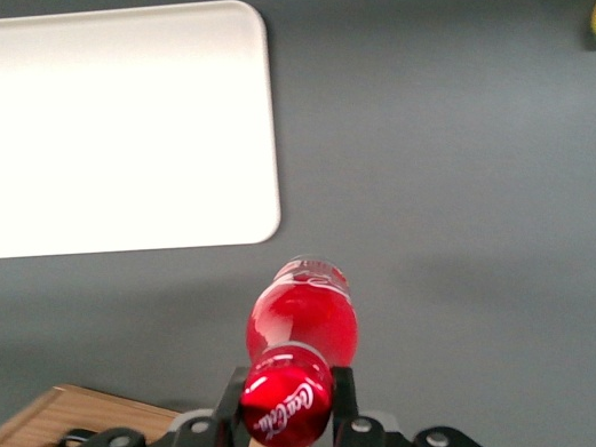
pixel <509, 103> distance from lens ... 489 mm
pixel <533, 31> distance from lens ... 478 mm
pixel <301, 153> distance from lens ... 510 mm
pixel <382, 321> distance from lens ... 531 mm
